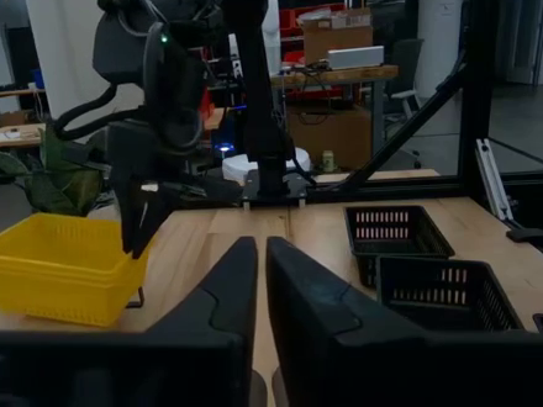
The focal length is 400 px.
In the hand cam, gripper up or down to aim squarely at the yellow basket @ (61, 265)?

Down

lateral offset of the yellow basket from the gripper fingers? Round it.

17 cm left

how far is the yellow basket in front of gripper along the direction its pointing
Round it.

Approx. 23 cm

